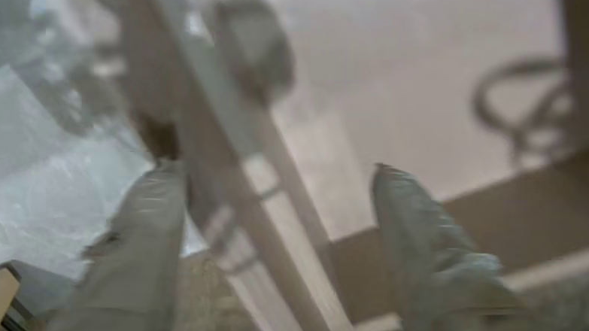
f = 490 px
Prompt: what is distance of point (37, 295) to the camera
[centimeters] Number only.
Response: 80.1

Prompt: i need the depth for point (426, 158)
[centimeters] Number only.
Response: 47.5

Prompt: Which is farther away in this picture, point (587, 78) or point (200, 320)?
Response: point (200, 320)

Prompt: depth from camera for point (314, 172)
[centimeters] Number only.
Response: 46.8

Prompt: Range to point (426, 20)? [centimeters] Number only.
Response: 41.7

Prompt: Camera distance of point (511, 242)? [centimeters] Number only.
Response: 42.7

